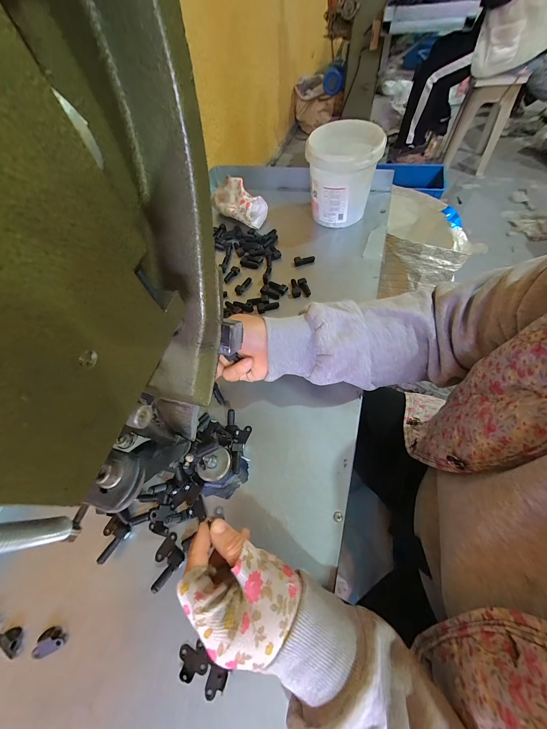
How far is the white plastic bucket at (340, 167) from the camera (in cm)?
48.6
